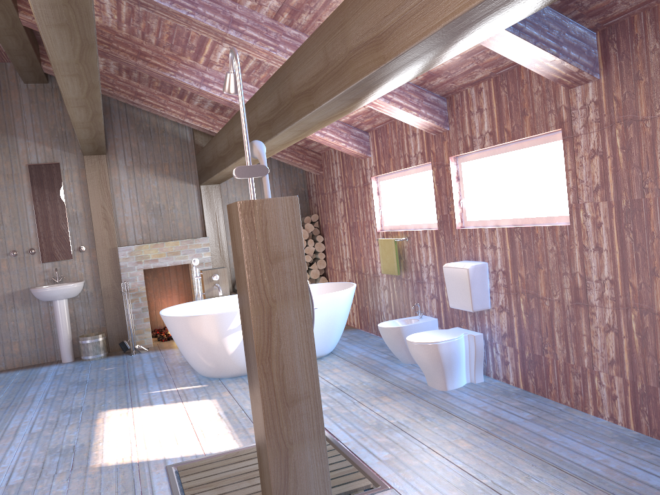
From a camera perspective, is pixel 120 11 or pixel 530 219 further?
pixel 120 11

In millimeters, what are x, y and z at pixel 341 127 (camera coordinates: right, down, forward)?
(123, -1238, 5886)

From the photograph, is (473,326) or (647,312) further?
(473,326)

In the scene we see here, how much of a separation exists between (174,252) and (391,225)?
9.81 ft

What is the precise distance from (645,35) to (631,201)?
2.71 ft

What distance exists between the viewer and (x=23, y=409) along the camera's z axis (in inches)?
197

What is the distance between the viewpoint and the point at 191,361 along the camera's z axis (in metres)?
5.27

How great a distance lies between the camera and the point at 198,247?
24.3 ft

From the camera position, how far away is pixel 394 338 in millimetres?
4968

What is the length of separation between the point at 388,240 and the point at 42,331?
175 inches

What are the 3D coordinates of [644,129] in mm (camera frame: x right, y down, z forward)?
(1593, -595, 2892)

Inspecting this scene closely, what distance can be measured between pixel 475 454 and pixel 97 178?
5753 mm

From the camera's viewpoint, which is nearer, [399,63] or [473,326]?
[399,63]

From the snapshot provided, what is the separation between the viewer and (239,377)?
5278mm

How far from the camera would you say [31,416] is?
4786 mm

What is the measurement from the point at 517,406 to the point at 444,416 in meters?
0.49

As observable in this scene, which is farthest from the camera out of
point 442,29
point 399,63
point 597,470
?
point 597,470

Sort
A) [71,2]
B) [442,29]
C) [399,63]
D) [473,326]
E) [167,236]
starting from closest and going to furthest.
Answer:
[442,29] → [399,63] → [71,2] → [473,326] → [167,236]

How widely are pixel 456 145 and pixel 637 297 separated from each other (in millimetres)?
1897

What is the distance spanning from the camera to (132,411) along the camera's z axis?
182 inches

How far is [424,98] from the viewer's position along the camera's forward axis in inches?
176

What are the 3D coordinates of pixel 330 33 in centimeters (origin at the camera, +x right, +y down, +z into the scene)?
(0, -108, 289)

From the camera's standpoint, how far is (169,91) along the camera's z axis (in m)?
6.62
